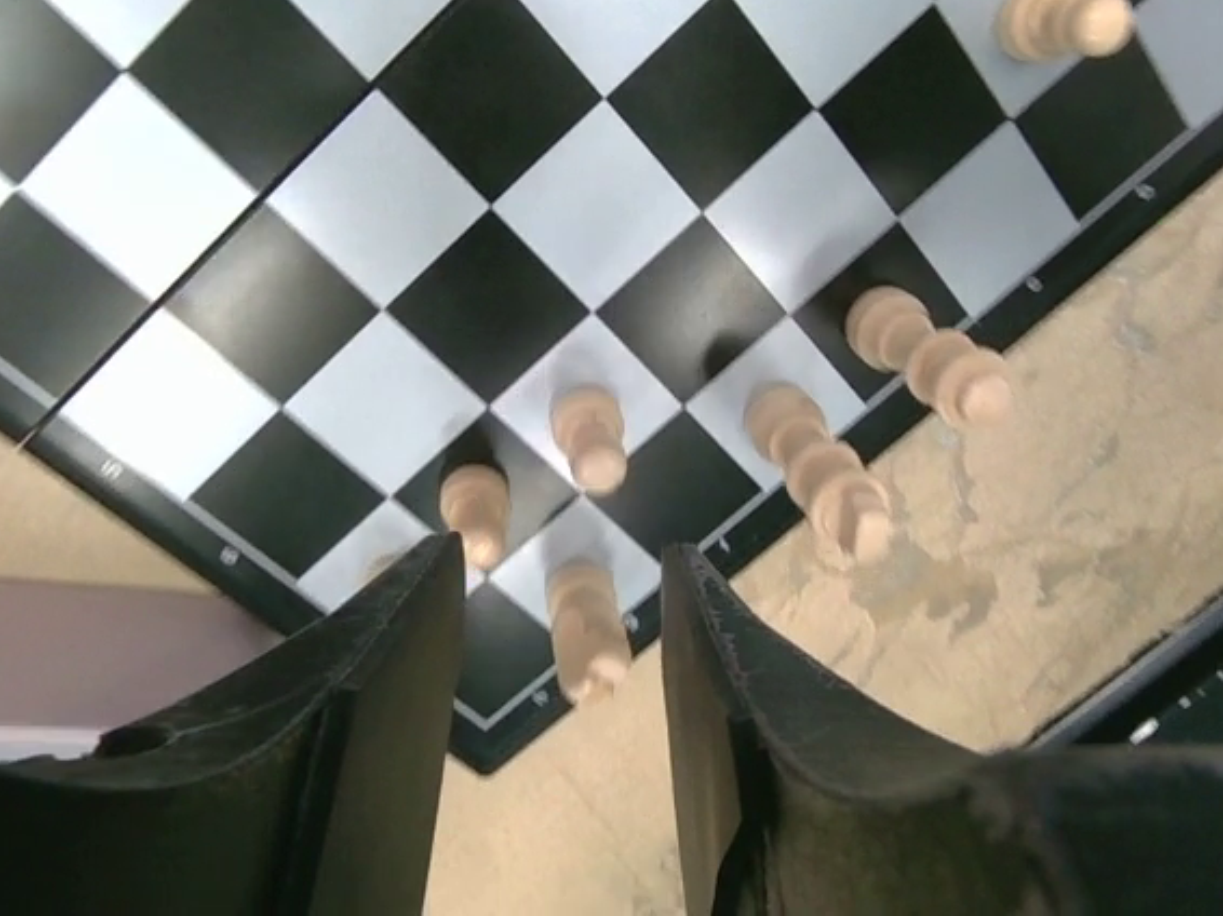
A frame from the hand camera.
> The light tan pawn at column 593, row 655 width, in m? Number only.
0.015
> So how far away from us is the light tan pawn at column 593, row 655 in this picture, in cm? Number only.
19.7
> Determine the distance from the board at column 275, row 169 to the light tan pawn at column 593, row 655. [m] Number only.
0.118
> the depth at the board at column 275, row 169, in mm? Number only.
183
